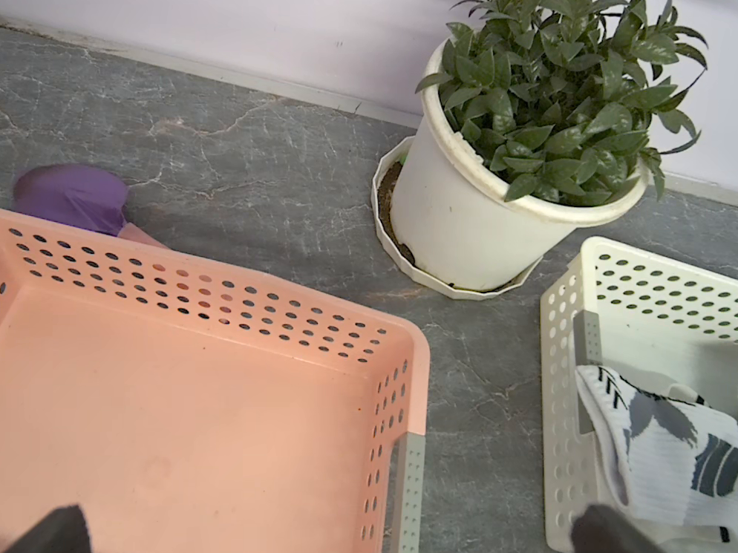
Splitting the image down the middle, would the left piece hold more or less of the pink basket at (148, 384) than the right piece?
(A) less
(B) more
B
In a vertically flipped version of this photo, is the pink basket at (148, 384) on the left or right?
(A) right
(B) left
B
